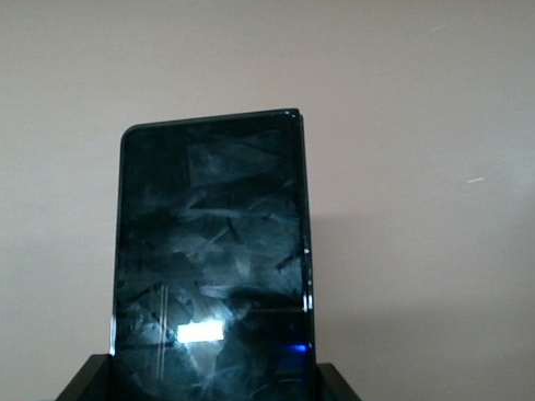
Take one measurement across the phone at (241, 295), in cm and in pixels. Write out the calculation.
True size ≈ 7.0 cm
Edges: (114, 295), (312, 295)
Size in the image = 312 - 114 = 198 px
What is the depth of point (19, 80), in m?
0.34
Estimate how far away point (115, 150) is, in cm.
34.0
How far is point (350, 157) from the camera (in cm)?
34.5
